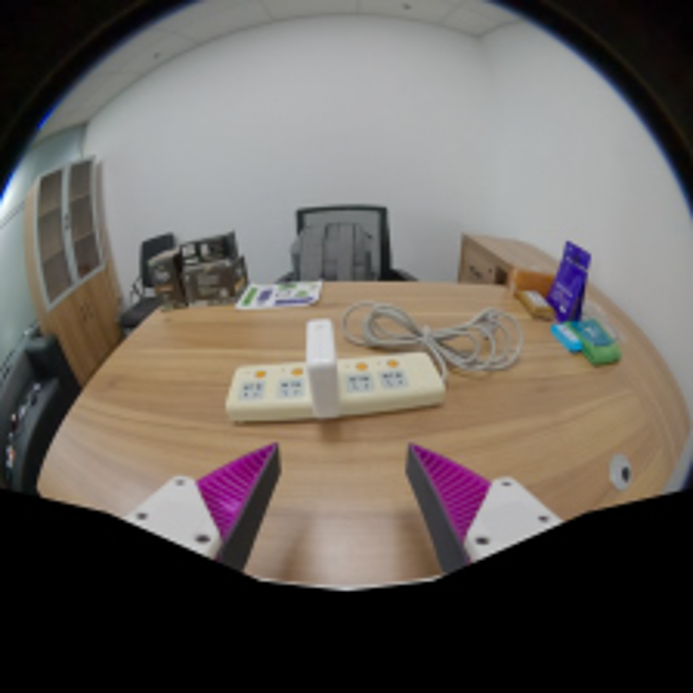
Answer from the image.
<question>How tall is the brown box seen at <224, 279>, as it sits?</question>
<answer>roughly 0.096 meters</answer>
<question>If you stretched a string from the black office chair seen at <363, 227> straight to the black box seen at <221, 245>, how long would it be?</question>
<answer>roughly 0.734 meters</answer>
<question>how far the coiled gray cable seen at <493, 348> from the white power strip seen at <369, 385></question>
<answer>roughly 0.196 meters</answer>
